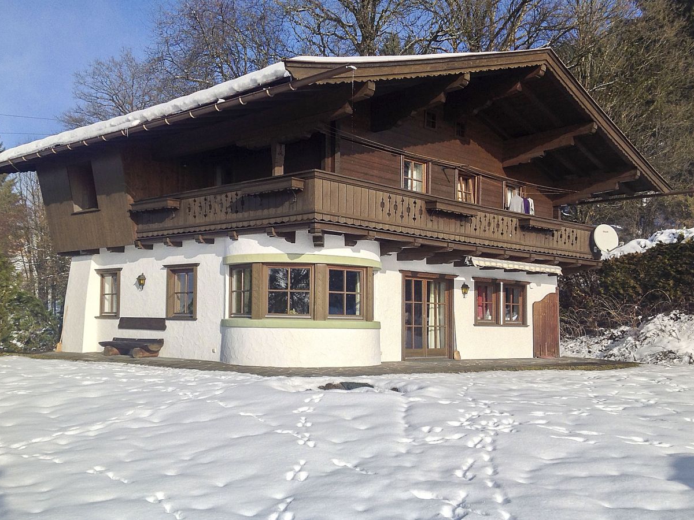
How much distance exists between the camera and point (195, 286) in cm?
1570

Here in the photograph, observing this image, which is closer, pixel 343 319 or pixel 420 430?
pixel 420 430

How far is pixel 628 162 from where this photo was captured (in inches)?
758

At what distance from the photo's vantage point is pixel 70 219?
18010 millimetres

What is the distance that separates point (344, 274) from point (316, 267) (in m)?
0.75

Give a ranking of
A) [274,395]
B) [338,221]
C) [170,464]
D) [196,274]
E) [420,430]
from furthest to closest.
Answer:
[196,274] > [338,221] > [274,395] > [420,430] > [170,464]

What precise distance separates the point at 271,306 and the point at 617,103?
18088 mm

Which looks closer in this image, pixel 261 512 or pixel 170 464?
pixel 261 512

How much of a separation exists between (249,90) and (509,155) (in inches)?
335

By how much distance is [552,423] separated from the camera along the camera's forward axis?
8404mm

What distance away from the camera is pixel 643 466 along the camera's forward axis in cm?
662

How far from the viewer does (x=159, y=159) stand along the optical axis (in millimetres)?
16961

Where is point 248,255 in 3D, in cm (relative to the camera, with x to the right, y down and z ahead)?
(-194, -9, 1436)

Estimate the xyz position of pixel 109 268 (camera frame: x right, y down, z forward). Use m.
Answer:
(-5.80, 0.22, 17.80)

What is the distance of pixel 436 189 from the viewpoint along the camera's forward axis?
56.2 feet

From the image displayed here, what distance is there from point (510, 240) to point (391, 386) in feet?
25.3

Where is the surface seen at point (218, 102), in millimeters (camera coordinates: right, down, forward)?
(-2368, -2913, 13518)

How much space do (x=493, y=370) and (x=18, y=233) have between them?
84.3ft

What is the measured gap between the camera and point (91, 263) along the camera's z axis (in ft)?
59.4

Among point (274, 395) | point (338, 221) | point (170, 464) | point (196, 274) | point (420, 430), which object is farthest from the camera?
point (196, 274)

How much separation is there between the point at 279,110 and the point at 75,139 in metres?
5.30

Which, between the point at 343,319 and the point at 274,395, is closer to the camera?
the point at 274,395

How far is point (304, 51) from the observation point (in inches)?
1168
